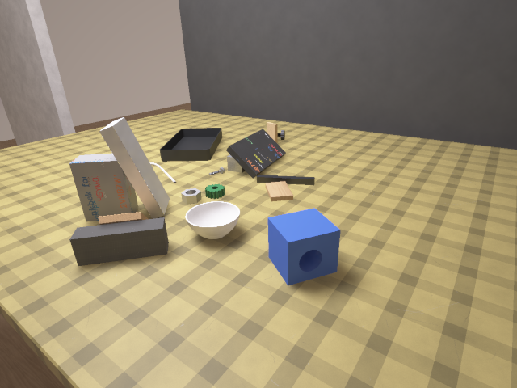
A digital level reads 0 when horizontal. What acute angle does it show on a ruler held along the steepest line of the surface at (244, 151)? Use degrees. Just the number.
41
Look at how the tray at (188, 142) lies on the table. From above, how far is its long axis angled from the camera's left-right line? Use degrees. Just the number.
88
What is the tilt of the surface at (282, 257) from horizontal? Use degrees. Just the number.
90
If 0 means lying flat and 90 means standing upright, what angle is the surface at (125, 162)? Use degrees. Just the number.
90
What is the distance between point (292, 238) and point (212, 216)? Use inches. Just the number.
8
